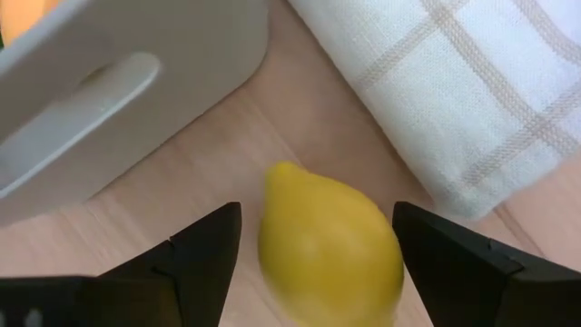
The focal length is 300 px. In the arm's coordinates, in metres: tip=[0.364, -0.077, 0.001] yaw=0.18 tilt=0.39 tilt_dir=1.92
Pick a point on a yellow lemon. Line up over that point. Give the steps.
Yellow lemon: at (331, 250)
Going straight down, the gripper lands at: (320, 217)
Gap right in the image ≈ 0.002 m
Gap up in the image ≈ -0.005 m
Image right, in the arm's axes = (cos(yaw), sin(yaw)) = (cos(0.18), sin(0.18)) = (0.984, 0.179)
Image up, in the arm's axes = (-sin(yaw), cos(yaw)) = (-0.179, 0.984)
Move = gap right · image right + gap up · image up = 0.002 · (0.984, 0.179) + (-0.005) · (-0.179, 0.984) = (0.003, -0.005) m
Goal = tip + move = (0.364, -0.077) + (0.003, -0.005) = (0.367, -0.082) m
Distance to move = √(0.003² + (-0.005)²) = 0.006 m
Lined up already (within 0.02 m)? 0.006 < 0.02, so yes
